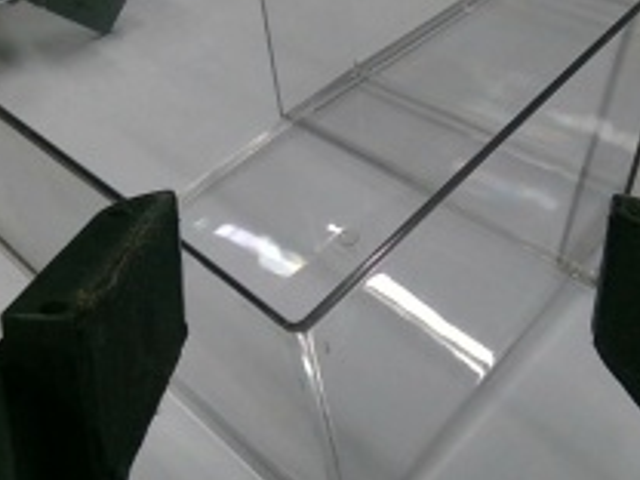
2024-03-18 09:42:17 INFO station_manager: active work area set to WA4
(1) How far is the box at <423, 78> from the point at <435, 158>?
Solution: About 3.8 centimeters, straight-line.
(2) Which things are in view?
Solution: Clear container, gripper fingers, pale surface, dark object at top left
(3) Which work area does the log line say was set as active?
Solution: WA4
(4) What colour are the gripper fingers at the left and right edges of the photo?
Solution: The gripper fingers are black.
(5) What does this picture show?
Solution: A close view of a transparent, open-topped plastic container with shiny reflections on a pale surface, with gripper fingers on either side.
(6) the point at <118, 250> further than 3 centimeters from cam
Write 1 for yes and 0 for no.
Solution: 1
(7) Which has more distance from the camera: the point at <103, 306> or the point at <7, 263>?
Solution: It's the point at <7, 263>.
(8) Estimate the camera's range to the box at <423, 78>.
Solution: That's 28.3 centimeters.
